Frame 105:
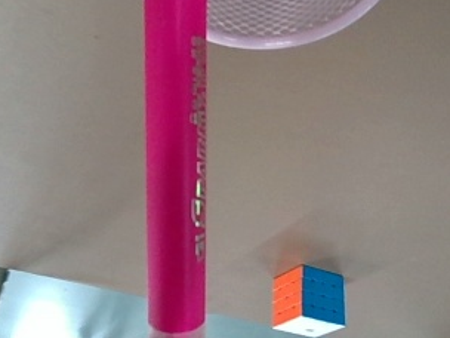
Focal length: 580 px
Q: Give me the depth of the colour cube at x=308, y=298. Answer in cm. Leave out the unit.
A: 64.8
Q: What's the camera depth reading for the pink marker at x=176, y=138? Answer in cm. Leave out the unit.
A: 12.8
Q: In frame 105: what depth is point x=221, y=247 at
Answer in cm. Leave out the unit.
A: 63.3
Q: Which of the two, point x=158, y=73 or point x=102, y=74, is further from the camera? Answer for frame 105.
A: point x=102, y=74
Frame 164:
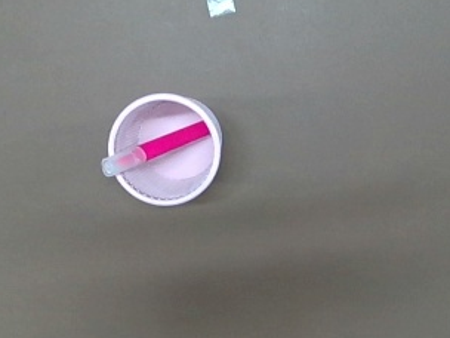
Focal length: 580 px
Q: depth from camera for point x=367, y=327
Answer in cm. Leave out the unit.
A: 57.1
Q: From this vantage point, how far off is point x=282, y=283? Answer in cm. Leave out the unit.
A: 56.7
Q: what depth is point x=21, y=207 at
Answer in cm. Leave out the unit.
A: 56.3
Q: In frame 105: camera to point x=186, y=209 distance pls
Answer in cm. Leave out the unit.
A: 13.3
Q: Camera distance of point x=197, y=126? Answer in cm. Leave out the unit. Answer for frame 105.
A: 13.0
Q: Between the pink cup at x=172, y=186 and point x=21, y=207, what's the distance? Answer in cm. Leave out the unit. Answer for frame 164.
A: 16.4
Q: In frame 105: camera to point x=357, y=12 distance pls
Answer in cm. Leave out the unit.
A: 21.0
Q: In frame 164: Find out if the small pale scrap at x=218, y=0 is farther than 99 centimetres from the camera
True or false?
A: false
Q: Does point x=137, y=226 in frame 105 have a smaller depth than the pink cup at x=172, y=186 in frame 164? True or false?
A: false
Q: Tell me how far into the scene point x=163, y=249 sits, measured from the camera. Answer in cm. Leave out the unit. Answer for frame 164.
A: 56.6
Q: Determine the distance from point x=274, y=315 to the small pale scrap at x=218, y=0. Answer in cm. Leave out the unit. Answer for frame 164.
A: 30.7
